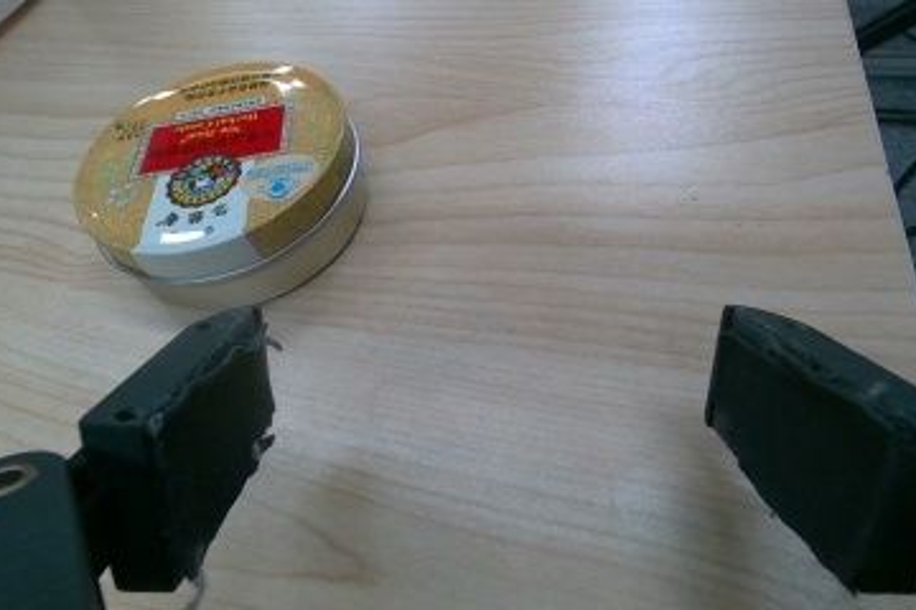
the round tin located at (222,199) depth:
5.0 inches
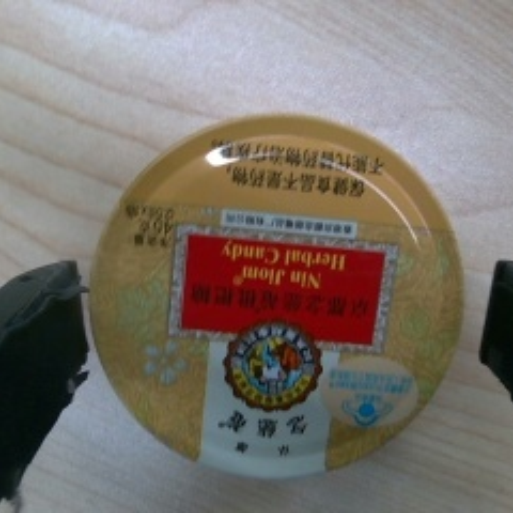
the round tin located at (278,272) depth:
3.4 inches
